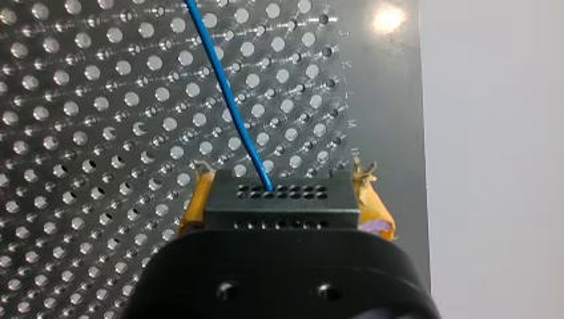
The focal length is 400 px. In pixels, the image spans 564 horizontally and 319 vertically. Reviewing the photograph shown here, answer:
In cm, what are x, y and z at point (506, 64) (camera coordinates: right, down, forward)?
(18.0, -8.6, 32.6)

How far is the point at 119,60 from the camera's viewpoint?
0.939ft

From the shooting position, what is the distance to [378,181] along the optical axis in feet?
1.060

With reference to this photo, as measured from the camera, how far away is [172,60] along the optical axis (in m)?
0.288

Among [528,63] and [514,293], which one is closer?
[528,63]

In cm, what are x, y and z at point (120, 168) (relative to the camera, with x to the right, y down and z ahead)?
(-12.5, -0.2, 30.8)

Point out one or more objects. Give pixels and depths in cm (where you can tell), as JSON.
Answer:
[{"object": "black connector", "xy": [280, 200], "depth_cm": 11.2}, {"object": "blue cable", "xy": [228, 100]}, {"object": "table", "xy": [81, 80], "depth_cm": 28.8}]

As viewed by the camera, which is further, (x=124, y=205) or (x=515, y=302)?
(x=515, y=302)

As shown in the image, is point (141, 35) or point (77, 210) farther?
point (77, 210)

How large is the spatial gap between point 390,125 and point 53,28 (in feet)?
0.826

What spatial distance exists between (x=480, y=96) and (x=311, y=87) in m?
0.145

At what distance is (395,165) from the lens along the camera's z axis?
0.320 meters

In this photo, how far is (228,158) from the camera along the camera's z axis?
1.024 ft

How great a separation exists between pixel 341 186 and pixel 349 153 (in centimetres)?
20.0

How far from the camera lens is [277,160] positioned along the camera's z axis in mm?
313

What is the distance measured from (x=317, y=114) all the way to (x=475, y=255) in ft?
0.674

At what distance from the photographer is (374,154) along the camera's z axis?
12.46 inches

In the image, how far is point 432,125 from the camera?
0.334m
